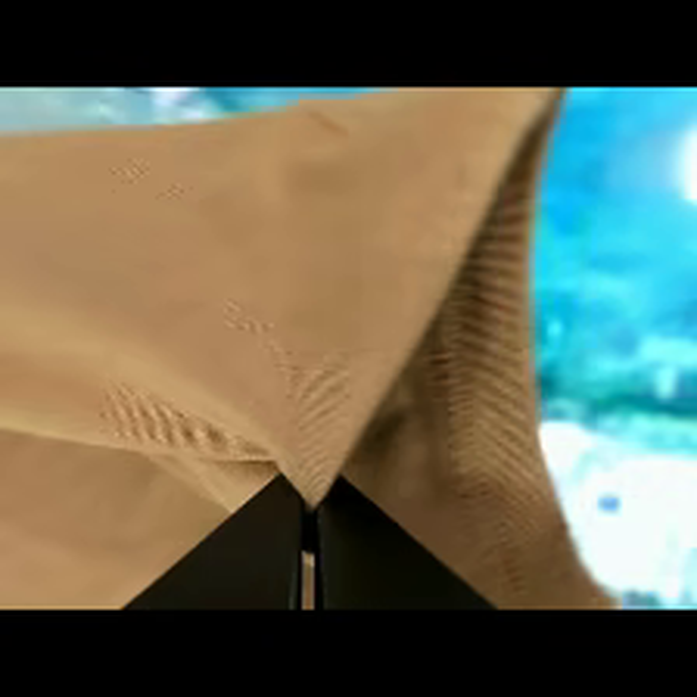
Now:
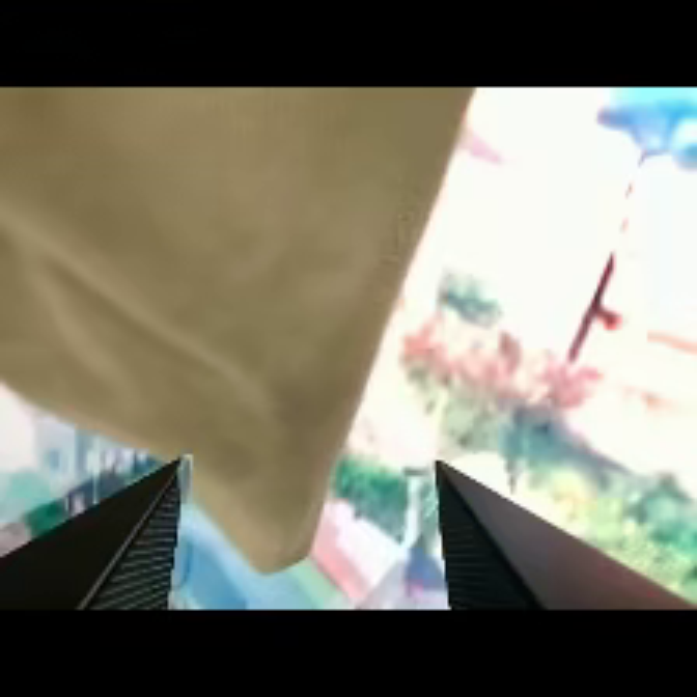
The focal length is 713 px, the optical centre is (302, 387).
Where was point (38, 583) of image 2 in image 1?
on the gripper
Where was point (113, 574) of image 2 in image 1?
on the gripper
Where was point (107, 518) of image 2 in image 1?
on the gripper
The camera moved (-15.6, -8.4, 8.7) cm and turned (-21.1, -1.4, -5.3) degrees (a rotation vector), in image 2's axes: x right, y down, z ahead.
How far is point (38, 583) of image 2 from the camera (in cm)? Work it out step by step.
Same point in image 1: it moves with the camera, so can't triangulate
Depth by eye ≈ 12.7 cm
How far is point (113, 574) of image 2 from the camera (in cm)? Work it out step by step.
Same point in image 1: it moves with the camera, so can't triangulate
Depth by eye ≈ 14.5 cm
